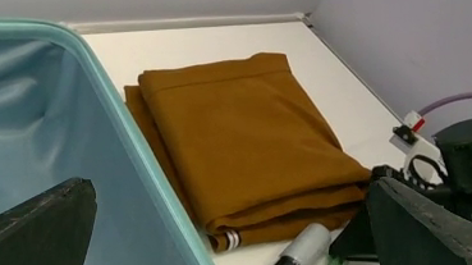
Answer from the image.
> Along the approach axis only, how far from the fingertips to the cloth seen at (255,164)?
25.2 cm in the pointing direction.
> Must the jaws be moved left so they line up with the cloth seen at (255,164)?
no
